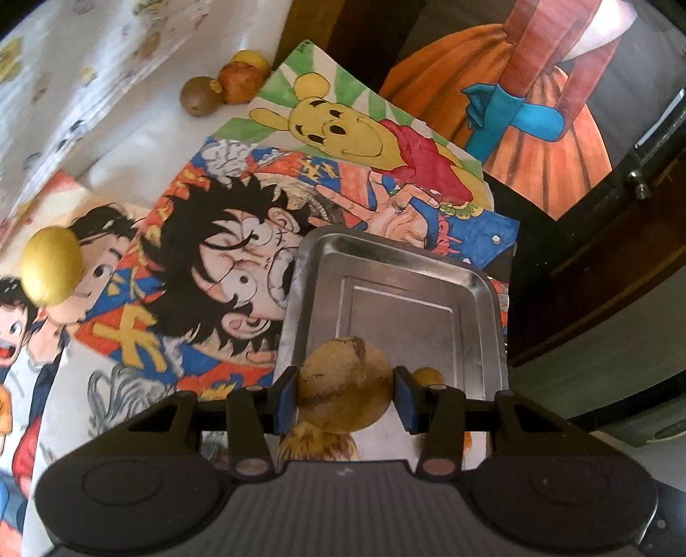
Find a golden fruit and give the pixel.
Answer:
[51, 267]

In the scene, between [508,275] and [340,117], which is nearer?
[508,275]

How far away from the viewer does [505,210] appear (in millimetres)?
761

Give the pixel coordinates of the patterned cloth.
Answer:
(86,86)

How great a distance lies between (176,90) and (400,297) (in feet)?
1.23

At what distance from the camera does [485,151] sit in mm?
642

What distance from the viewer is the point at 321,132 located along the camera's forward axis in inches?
14.82

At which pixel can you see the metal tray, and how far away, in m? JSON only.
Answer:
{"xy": [479, 282], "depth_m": 0.305}

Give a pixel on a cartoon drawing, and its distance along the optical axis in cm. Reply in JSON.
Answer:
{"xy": [206, 266], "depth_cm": 23.2}

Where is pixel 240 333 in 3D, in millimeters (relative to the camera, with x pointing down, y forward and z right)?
(25, 219, -76)

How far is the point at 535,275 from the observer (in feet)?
2.99

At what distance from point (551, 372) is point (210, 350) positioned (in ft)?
2.79

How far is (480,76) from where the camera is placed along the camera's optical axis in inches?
19.59

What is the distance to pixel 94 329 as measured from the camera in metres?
0.17

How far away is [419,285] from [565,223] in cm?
72.7

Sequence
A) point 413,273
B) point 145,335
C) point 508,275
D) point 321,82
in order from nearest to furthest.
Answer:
point 145,335
point 413,273
point 508,275
point 321,82

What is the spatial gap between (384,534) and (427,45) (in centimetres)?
71.9

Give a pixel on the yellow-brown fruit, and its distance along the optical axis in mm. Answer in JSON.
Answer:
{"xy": [345, 383], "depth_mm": 139}

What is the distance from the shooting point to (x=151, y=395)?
6.75 inches

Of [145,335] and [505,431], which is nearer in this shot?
[505,431]

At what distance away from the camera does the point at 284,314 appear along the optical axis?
0.779 feet

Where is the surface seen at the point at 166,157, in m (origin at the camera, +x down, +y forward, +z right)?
(-0.148, 0.272, -0.188)

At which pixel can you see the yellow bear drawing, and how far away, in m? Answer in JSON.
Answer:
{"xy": [343, 124], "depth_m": 0.399}
